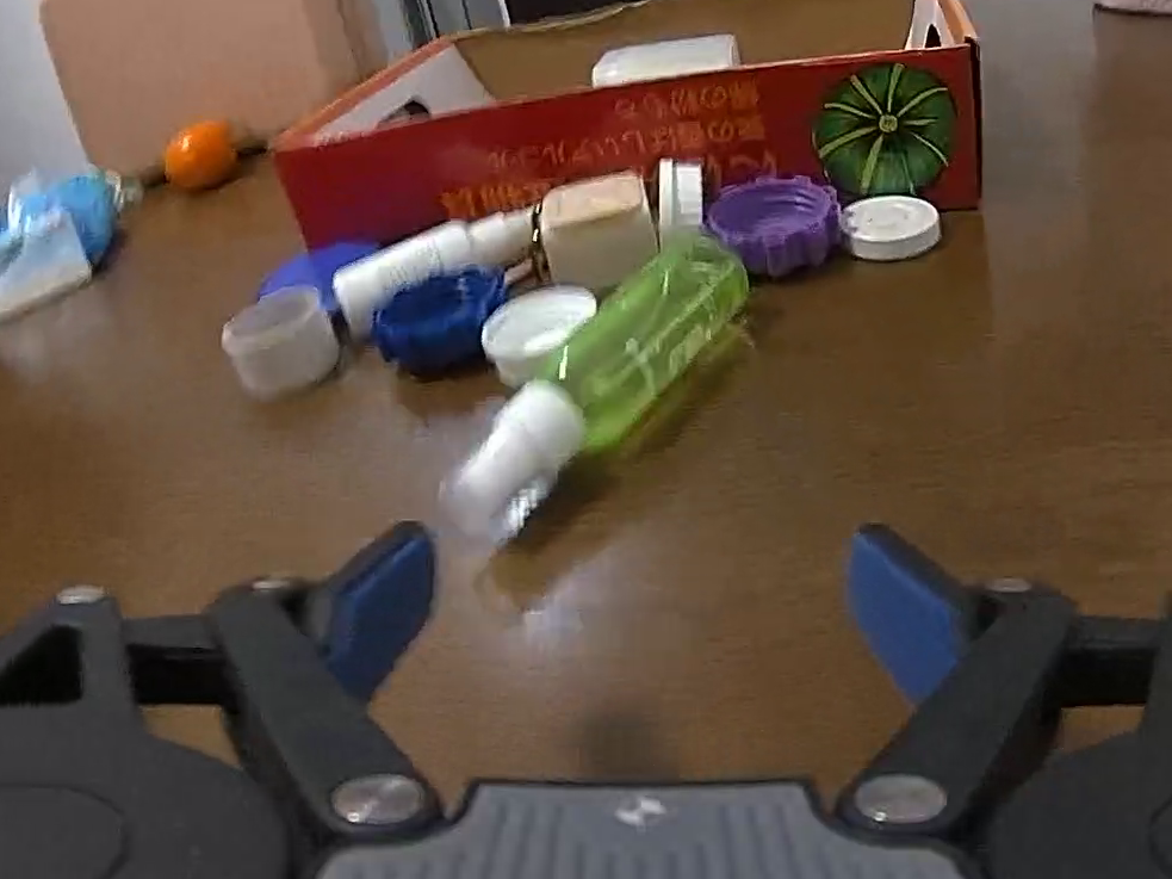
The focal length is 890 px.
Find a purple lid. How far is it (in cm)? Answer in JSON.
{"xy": [774, 224], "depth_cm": 31.8}
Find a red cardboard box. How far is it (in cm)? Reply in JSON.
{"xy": [643, 162], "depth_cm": 35.8}
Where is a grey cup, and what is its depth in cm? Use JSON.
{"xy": [281, 347], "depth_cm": 31.5}
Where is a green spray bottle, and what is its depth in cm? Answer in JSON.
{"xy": [643, 347], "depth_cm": 26.1}
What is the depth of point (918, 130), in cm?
32.6
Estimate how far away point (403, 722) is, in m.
0.179
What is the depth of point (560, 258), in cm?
33.4
